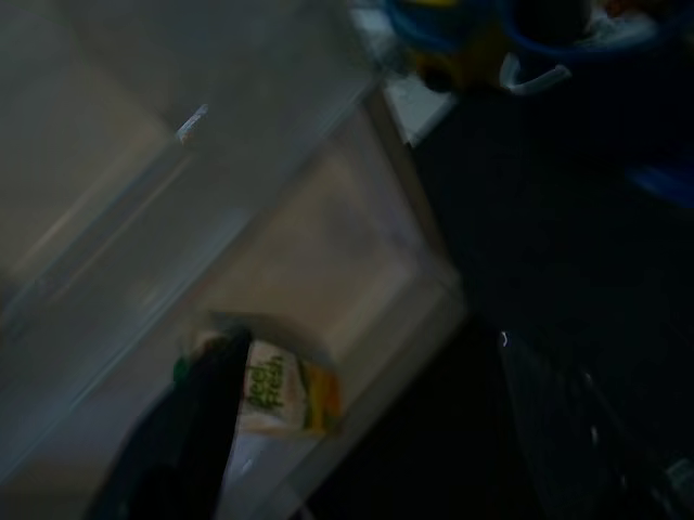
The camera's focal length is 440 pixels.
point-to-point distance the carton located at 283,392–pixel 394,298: 215 millimeters
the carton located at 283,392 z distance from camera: 438 millimeters
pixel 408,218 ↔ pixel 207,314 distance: 247 millimeters
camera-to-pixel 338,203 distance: 447 millimeters
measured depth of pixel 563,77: 824 millimeters
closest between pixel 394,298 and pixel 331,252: Pixel 331,252
